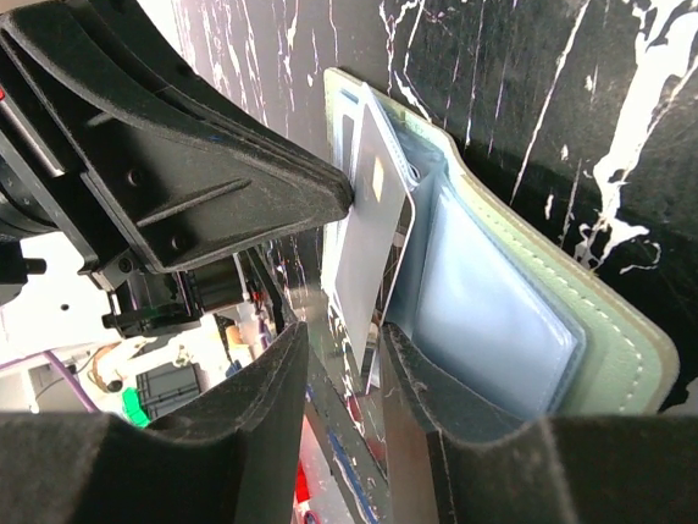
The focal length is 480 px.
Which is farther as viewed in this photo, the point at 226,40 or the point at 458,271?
the point at 226,40

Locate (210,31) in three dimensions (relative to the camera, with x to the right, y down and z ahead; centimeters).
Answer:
(-11.5, -19.1, 39.6)

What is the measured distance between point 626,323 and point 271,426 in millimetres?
62

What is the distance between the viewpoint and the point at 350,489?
0.362m

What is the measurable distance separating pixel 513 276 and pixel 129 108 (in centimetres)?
13.0

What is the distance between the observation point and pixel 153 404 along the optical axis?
2745mm

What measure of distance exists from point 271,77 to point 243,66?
6.8 cm

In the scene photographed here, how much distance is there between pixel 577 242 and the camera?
95 millimetres

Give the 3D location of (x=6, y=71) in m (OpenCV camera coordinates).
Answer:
(-0.108, -0.060, 0.150)

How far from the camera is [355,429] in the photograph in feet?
1.015

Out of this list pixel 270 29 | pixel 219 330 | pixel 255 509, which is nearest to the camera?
pixel 255 509

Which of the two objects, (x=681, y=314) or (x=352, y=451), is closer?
(x=681, y=314)

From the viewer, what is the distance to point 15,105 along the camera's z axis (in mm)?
152

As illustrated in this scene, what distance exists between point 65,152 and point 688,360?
0.604 feet

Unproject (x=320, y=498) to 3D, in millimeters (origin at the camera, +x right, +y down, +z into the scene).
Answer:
(-33, 270, 538)

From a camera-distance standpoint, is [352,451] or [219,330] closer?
[352,451]

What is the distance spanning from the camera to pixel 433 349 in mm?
129

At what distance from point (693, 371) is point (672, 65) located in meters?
0.049

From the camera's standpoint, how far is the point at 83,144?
16.2 cm

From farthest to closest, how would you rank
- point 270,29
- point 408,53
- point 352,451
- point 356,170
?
point 352,451, point 270,29, point 356,170, point 408,53

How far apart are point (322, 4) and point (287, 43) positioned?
0.172ft

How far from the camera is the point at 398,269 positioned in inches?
5.33

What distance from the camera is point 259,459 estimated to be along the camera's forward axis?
66 millimetres
